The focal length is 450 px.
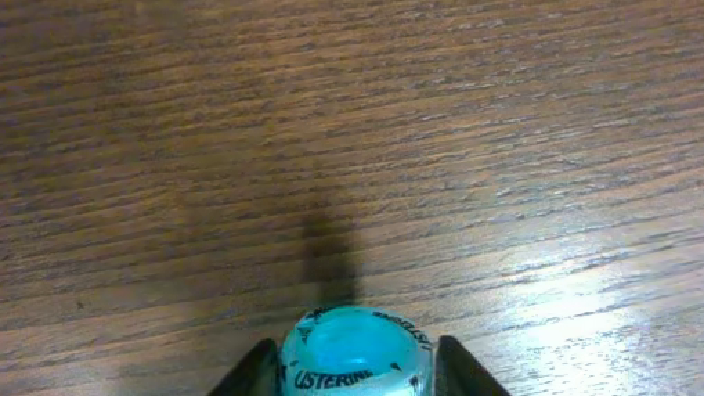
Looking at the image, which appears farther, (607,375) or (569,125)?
(607,375)

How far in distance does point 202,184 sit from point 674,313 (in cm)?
13.5

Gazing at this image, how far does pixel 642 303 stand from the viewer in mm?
125

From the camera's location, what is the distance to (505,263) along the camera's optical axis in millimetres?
117

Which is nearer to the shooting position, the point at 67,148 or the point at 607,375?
the point at 67,148

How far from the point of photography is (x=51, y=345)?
111 mm

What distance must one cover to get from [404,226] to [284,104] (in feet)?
0.134

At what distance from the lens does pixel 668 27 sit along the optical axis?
103 mm

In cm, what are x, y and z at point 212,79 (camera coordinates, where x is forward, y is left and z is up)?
(9.7, 3.0, 2.5)

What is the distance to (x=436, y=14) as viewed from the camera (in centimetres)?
9.8

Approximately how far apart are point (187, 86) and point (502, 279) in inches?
3.56

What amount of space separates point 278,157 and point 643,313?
111 millimetres

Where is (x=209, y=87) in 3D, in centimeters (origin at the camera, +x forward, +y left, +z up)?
(9.8, 3.1, 2.4)

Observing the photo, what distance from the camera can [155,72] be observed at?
96 millimetres

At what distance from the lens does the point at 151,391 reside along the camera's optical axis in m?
0.117

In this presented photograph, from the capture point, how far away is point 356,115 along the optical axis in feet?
0.336

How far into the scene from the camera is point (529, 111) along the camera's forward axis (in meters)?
0.106

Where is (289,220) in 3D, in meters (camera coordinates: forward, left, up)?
(0.108, 0.015, -0.005)

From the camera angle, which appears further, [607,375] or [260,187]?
[607,375]

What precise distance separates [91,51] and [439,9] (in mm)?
74
